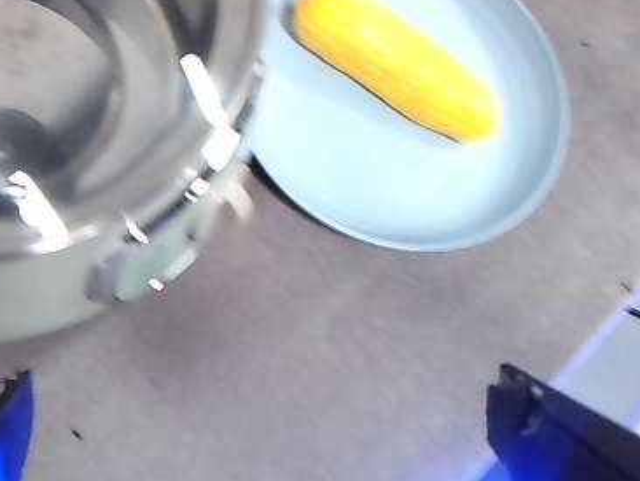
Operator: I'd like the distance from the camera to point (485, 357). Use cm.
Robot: The depth is 43.5 cm.
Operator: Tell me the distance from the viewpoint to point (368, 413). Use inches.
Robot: The camera is 16.0 in from point (368, 413).
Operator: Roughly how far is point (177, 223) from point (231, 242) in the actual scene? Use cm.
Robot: Roughly 11.7 cm in a straight line.
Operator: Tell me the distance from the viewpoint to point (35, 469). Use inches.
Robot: It's about 14.1 in away.
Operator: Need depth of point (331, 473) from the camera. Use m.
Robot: Close to 0.393 m.
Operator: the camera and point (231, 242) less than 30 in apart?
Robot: yes
